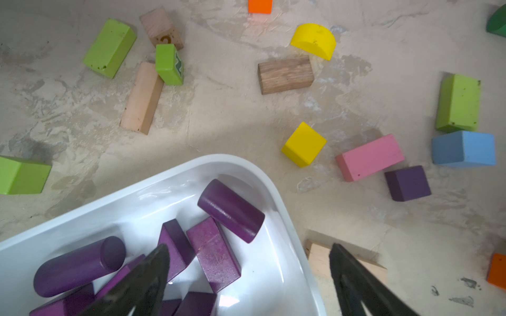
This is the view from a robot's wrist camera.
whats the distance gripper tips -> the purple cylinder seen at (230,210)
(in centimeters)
Estimated at 7.3 cm.
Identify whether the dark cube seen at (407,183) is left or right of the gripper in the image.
Right for the dark cube seen at (407,183).
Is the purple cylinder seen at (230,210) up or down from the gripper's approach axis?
For pointing at the purple cylinder seen at (230,210), the required vertical shift in the gripper's frame is down.
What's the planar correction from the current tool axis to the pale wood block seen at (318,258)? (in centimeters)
Go 6.6 cm to the right and 7.2 cm down.
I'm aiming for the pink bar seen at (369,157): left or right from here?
I'm going with right.
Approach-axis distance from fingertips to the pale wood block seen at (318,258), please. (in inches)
That'd be 2.0 in.
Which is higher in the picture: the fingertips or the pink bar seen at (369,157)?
In the picture, the pink bar seen at (369,157) appears higher than the fingertips.
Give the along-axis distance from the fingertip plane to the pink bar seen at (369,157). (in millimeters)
I'd say 107 mm.
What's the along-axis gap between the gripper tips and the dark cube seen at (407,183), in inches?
3.6 in or so.
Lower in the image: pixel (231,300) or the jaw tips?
In the image, pixel (231,300) appears lower than the jaw tips.
